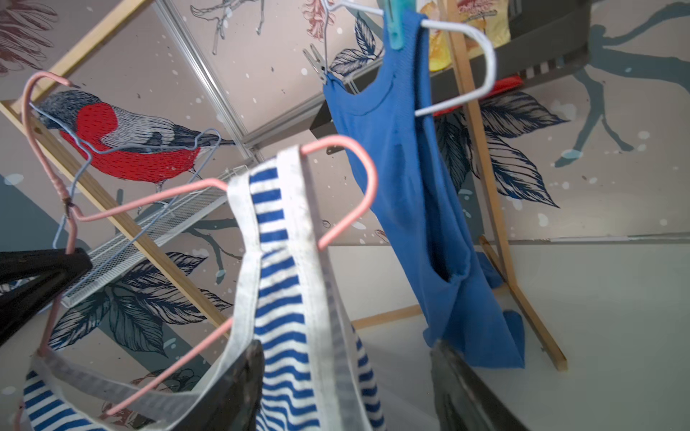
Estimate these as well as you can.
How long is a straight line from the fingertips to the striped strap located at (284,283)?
4.2 cm.
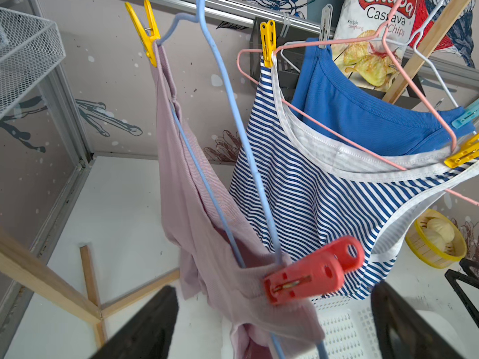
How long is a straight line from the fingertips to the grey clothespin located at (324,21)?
37.7 cm.
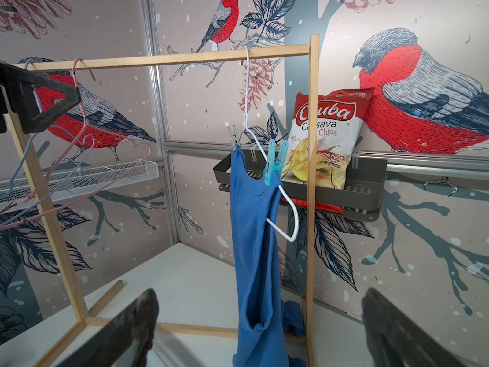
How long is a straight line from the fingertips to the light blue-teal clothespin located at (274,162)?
17.3 cm.
